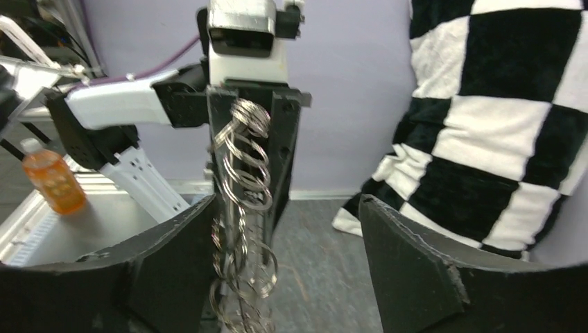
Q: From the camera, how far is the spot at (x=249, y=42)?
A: roughly 201 mm
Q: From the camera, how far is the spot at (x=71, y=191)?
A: roughly 759 mm
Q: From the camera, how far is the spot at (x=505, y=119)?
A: roughly 532 mm
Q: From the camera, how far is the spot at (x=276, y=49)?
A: roughly 212 mm
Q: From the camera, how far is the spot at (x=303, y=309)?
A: roughly 601 mm
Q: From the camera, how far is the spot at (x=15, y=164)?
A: roughly 2146 mm
